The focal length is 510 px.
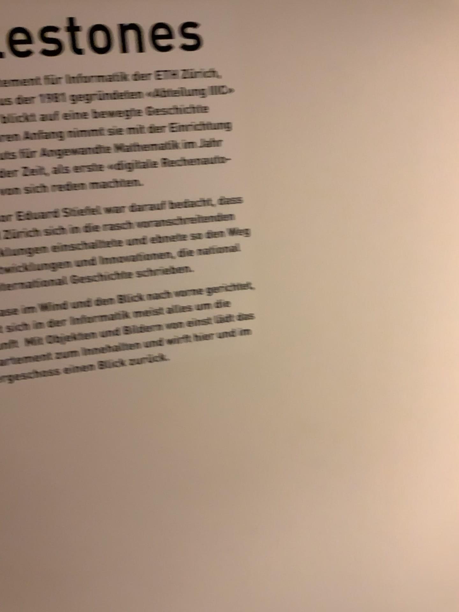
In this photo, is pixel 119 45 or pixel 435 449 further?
pixel 435 449

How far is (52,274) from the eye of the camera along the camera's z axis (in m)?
1.00

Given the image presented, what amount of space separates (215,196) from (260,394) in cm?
43

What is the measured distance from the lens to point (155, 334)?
1.05m

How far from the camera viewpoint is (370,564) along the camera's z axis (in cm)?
120

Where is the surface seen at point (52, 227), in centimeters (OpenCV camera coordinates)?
(-34, -14, 99)

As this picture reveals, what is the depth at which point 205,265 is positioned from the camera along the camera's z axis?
1052 millimetres

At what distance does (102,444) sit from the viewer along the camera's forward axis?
1.06 meters

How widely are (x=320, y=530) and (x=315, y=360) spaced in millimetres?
397

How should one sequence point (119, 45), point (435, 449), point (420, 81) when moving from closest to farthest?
point (119, 45)
point (420, 81)
point (435, 449)

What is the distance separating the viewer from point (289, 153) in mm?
1054

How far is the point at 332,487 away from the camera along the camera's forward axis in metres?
1.16

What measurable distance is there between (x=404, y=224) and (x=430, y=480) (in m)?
0.60

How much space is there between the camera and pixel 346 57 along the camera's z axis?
105cm

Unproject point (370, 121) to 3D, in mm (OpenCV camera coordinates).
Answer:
(298, -372, 1074)

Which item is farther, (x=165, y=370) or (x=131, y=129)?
(x=165, y=370)

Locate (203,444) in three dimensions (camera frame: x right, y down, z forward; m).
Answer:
(-0.05, 0.31, 1.10)

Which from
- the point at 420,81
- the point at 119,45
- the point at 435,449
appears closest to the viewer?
the point at 119,45

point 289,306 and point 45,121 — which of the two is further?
point 289,306

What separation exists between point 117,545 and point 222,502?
0.24 meters

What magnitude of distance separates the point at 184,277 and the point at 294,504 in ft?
1.86

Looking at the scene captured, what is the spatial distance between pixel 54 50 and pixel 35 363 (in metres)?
0.60

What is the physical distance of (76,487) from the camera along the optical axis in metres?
1.07
